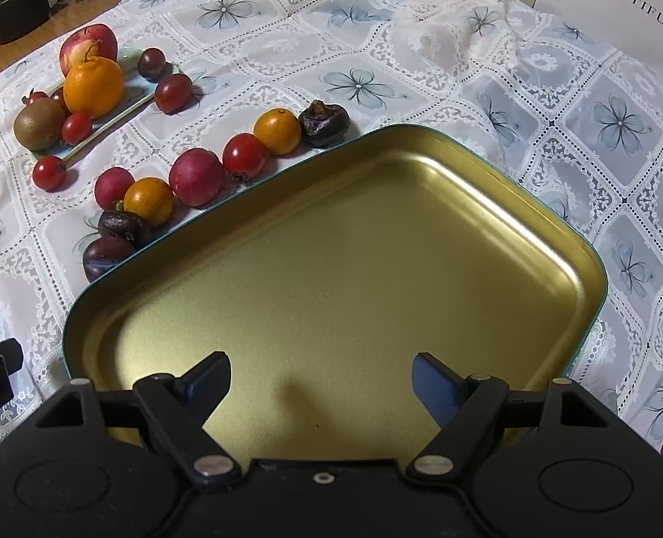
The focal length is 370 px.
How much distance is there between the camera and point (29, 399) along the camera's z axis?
188 mm

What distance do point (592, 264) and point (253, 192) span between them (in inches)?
9.60

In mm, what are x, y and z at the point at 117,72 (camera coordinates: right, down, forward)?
(-218, -201, 298)

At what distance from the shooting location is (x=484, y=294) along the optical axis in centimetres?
24.8

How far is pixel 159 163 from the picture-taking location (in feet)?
0.941

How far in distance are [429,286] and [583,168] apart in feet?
0.935

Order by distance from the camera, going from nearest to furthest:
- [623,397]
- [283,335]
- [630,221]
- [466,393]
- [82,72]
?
[466,393] → [283,335] → [623,397] → [82,72] → [630,221]

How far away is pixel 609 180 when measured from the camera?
0.340 m

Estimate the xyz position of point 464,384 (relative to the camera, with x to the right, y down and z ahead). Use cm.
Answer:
(3.6, 3.1, 9.4)

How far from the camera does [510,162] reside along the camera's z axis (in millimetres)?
354

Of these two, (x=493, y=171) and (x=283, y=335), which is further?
(x=493, y=171)

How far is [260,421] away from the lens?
19.0 centimetres

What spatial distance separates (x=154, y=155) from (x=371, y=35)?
29.9 cm

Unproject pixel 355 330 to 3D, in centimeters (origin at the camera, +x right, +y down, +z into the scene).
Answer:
(1.5, 3.7, 22.5)

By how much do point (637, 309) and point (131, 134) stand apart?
54.5 cm

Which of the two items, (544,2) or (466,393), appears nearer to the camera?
(466,393)

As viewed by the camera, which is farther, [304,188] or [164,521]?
[304,188]

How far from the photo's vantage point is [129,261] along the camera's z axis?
0.639ft

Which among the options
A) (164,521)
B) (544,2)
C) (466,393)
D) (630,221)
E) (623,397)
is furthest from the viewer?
(544,2)

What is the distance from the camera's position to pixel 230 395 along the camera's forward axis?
19.6cm

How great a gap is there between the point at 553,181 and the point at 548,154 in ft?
0.254

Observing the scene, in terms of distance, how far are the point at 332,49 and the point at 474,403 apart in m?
0.424

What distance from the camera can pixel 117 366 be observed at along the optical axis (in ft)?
0.631
